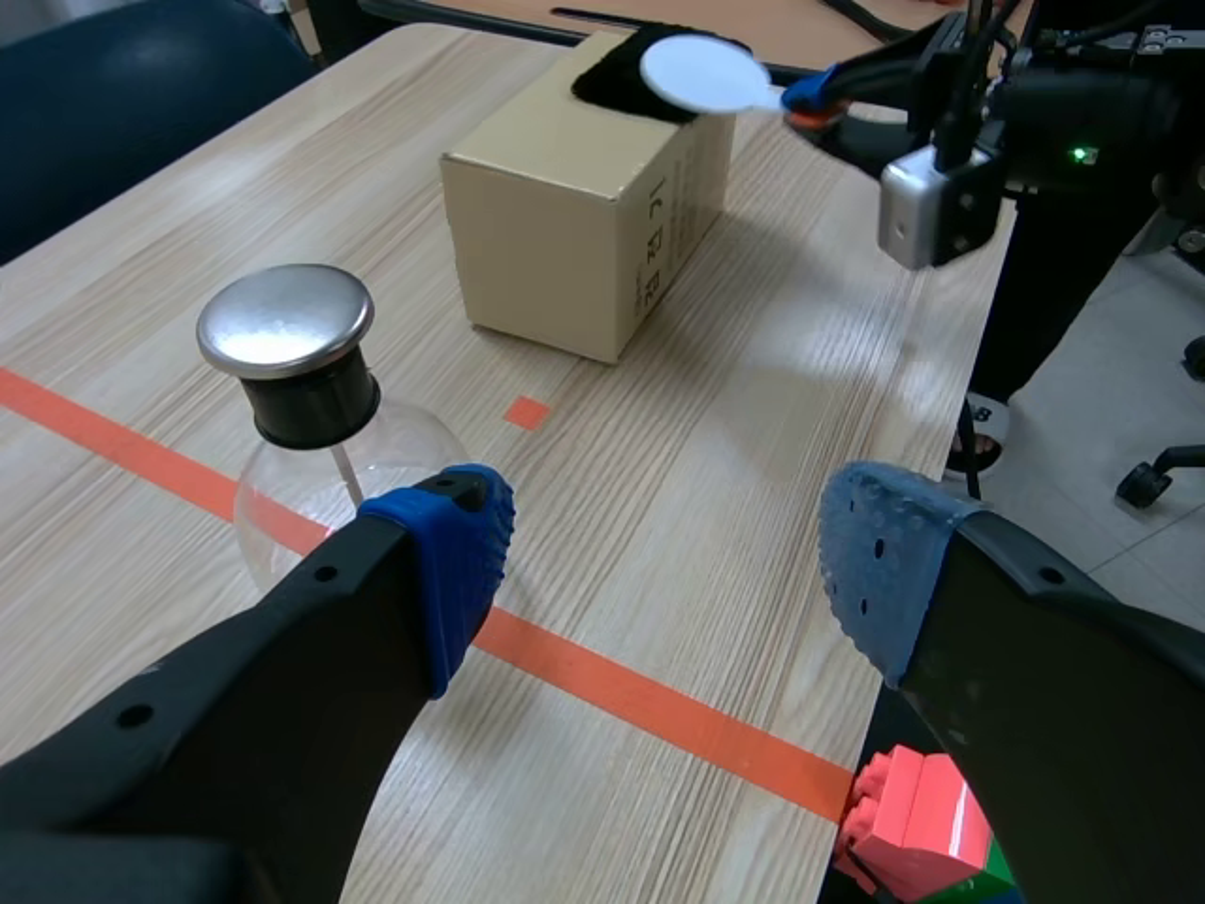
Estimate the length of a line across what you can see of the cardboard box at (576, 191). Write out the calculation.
Actual size ~ 13.9 cm
Opposite edges: (483, 324), (631, 115)
Size in pixels = sqrt((631 - 483)**2 + (324 - 115)**2) = 256 px
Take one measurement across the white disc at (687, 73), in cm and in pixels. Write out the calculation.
Actual size ~ 7.0 cm
Opposite edges: (641, 73), (767, 73)
Size in pixels = 767 - 641 = 126 px
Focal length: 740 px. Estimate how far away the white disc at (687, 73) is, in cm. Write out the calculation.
Depth = focal length * actual size / size in pixels = 740 * 7.0 / 126 = 41.1 cm
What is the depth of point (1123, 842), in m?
0.08
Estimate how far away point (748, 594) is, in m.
0.32
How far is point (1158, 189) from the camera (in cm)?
31.1
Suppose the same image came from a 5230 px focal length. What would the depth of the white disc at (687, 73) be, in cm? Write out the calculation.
Depth = focal length * actual size / size in pixels = 5230 * 7.0 / 126 = 290.6 cm
